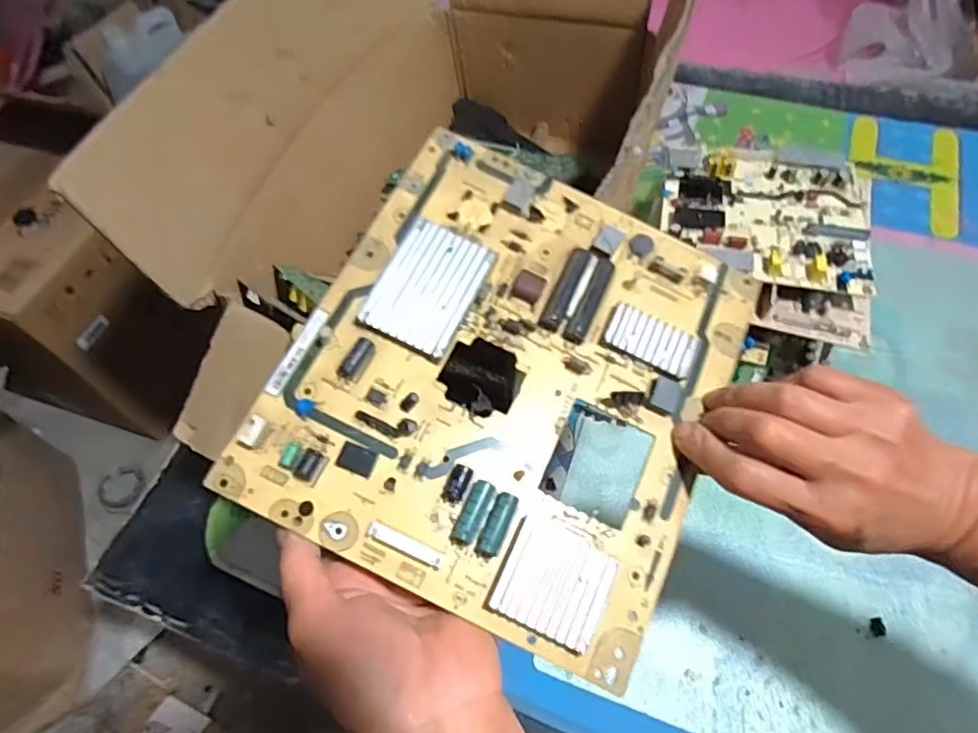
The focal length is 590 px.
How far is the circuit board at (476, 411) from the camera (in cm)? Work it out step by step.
Edge pixels: (283, 354), (676, 551)
Actual size: about 23.4 cm
Size in the image = sqrt((676 - 283)^2 + (551 - 354)^2) = 440 px
Depth = focal length * actual size / size in the image = 590 * 23.4 / 440 = 31.4 cm
